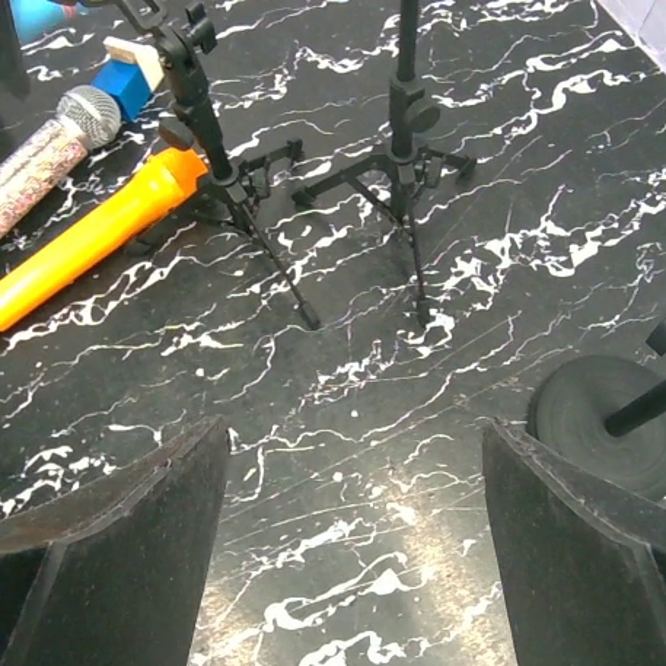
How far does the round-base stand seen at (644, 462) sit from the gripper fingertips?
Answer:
approx. 13.1in
